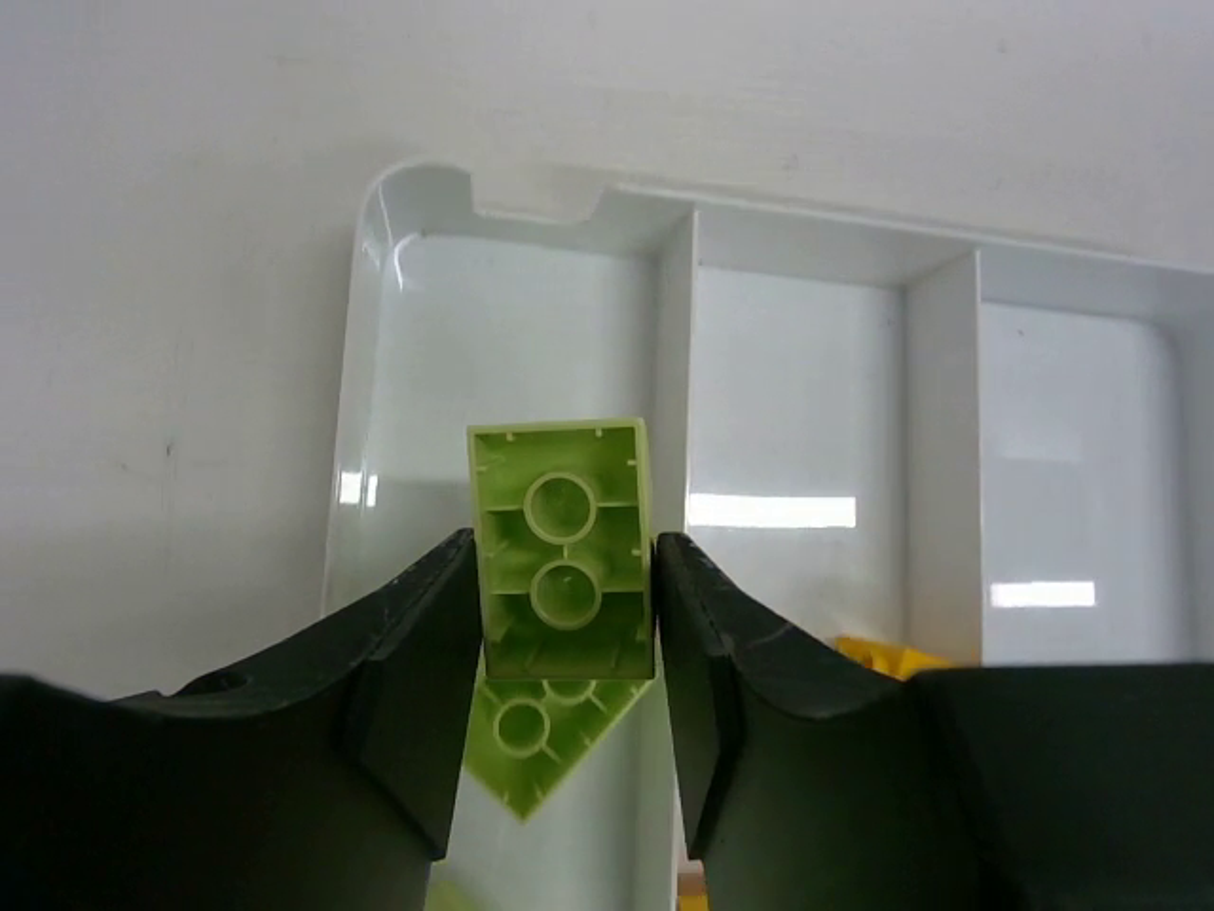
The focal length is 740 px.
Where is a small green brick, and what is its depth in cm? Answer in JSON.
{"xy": [558, 488], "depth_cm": 13.7}
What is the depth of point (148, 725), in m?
0.041
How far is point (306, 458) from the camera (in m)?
0.191
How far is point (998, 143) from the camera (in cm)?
24.2
